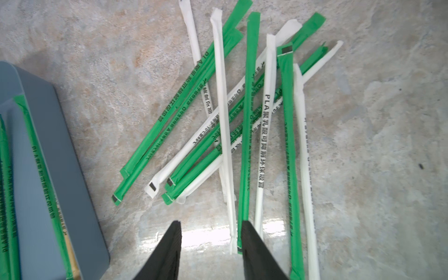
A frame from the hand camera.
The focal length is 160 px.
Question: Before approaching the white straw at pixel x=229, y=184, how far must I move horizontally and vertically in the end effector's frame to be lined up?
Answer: Right: 0.015 m; down: 0.029 m.

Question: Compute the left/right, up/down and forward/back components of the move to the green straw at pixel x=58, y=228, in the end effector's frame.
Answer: Left: 0.200 m; down: 0.095 m; forward: 0.067 m.

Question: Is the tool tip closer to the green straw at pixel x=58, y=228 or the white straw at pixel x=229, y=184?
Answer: The white straw.

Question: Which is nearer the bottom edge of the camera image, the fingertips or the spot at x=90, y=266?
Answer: The spot at x=90, y=266.

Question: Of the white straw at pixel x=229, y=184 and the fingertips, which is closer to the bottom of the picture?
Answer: The fingertips.

